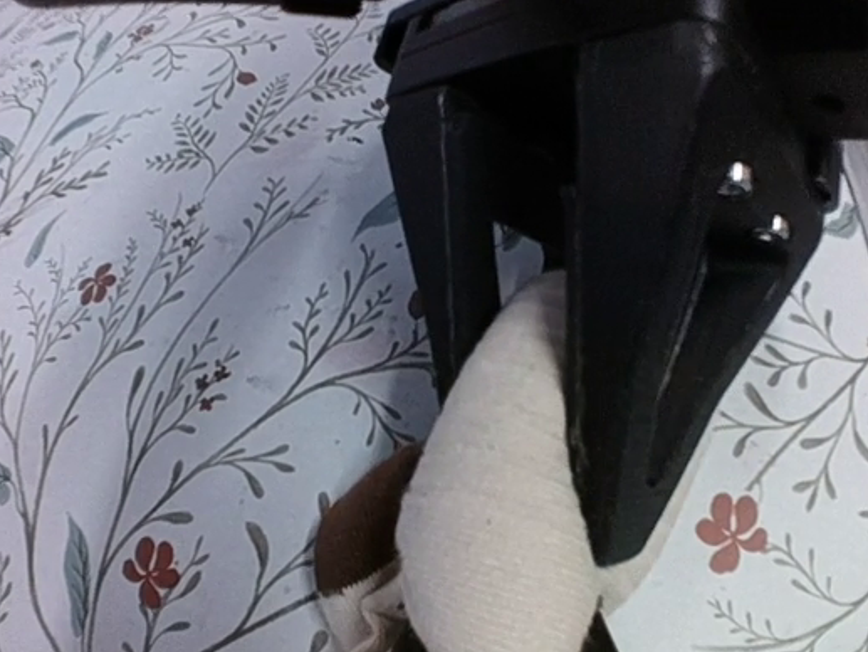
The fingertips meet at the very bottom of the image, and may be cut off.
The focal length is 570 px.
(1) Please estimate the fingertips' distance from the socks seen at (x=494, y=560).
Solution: 3.0 cm
